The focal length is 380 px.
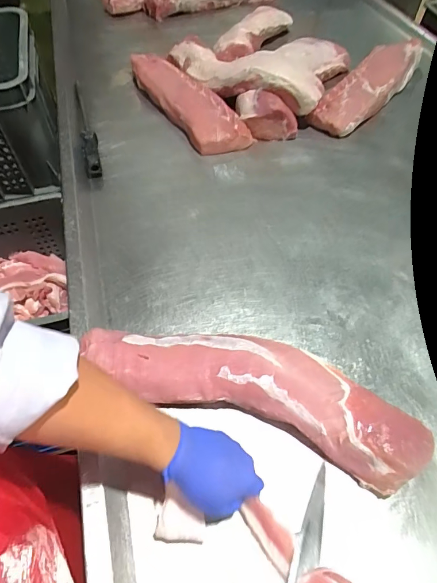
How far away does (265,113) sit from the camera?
89.9 cm

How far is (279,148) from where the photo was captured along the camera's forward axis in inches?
35.97

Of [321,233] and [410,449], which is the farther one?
[321,233]

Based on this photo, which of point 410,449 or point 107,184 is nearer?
point 410,449

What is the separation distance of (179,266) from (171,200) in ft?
0.773

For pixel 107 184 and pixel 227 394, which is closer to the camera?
pixel 227 394

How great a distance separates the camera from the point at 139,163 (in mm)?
861

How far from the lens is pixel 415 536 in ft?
1.486

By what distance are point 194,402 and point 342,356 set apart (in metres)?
0.239

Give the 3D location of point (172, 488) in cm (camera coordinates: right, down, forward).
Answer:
(-5.3, 23.0, 44.3)

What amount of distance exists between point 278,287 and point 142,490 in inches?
14.65

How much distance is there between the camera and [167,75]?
40.24 inches

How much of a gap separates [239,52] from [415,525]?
3.598 ft

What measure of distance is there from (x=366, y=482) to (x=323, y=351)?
0.605ft

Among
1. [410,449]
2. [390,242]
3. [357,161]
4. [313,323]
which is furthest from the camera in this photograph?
[357,161]

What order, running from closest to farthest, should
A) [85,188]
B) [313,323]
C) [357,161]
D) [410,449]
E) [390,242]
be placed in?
[410,449] < [313,323] < [390,242] < [85,188] < [357,161]

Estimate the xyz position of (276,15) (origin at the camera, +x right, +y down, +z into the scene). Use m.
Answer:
(0.191, -0.903, 1.246)

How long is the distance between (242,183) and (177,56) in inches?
19.48

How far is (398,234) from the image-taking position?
73.5 cm

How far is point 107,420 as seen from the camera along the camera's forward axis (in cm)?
36.4

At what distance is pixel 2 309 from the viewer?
0.310 meters

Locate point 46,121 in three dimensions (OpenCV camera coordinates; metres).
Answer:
(-0.355, -0.353, 0.790)

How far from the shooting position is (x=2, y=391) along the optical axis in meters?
0.309
